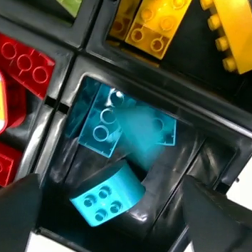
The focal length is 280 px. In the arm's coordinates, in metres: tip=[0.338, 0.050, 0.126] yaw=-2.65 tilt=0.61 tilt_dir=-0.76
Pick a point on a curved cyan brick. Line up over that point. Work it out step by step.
Curved cyan brick: pixel (106, 194)
Where the gripper would land: (137, 139)
Error right in the image ≈ -0.023 m
Error up in the image ≈ -0.045 m
Image right, in the arm's axes = (cos(yaw), sin(yaw)) = (cos(-2.65), sin(-2.65)) = (-0.882, -0.472)
Image up, in the arm's axes = (-sin(yaw), cos(yaw)) = (0.472, -0.882)
Move = error right * image right + error up * image up = -0.023 * (-0.882, -0.472) + (-0.045) * (0.472, -0.882) = (-0.001, 0.051) m
New position = tip + move = (0.338, 0.050) + (-0.001, 0.051) = (0.337, 0.101) m
Length of the move = sqrt((-0.001)^2 + 0.051^2) = 0.051 m
Lined up before the move (within 0.02 m)? 0.051 >= 0.02, so no
